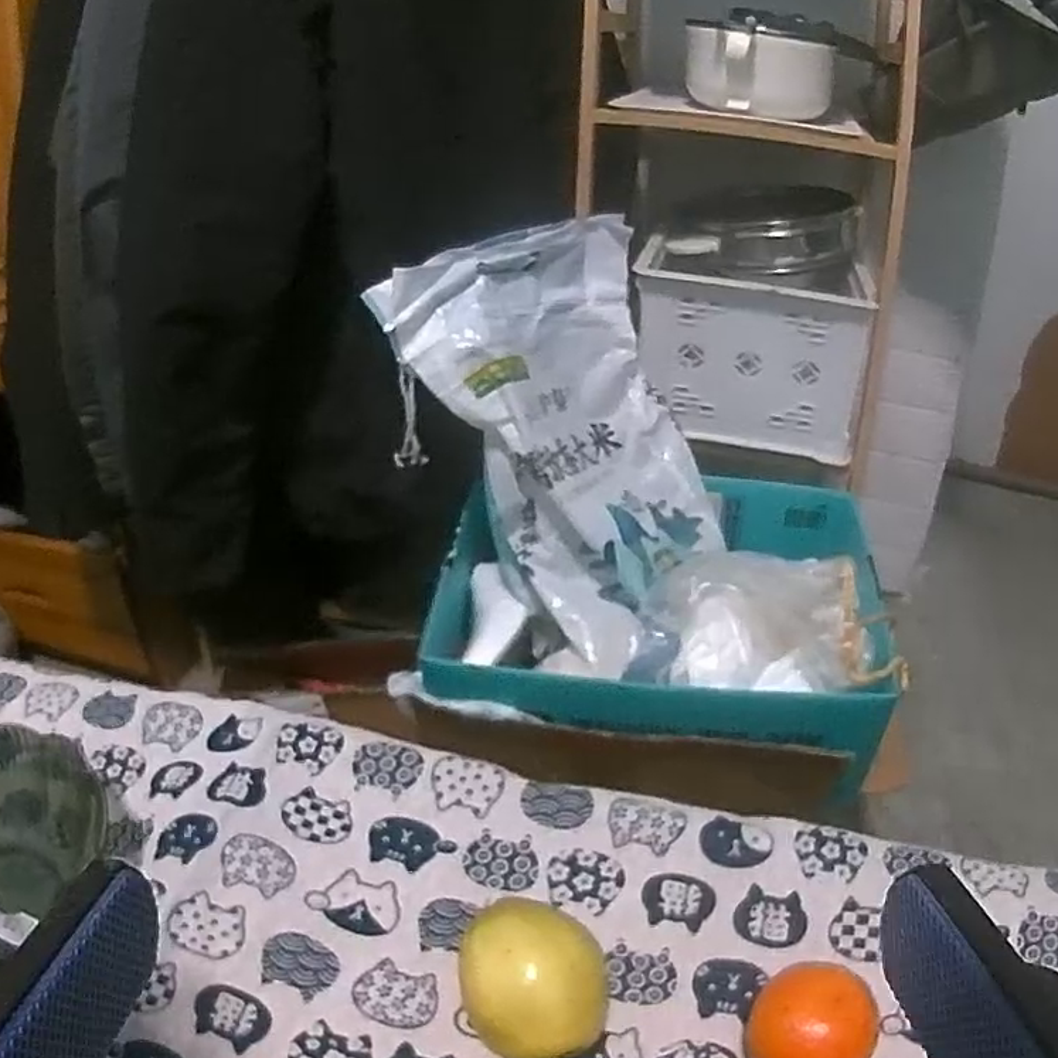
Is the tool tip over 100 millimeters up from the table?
Yes
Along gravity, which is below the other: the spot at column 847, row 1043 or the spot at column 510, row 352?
The spot at column 847, row 1043
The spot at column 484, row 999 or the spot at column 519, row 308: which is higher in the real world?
The spot at column 519, row 308
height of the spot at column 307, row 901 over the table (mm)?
About 0 millimeters
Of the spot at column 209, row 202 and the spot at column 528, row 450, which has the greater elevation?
The spot at column 209, row 202
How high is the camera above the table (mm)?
About 401 millimeters
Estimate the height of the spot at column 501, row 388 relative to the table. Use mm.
About 138 millimeters
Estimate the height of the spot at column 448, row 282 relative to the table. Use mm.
About 208 millimeters
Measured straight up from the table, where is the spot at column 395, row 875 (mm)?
About 0 millimeters
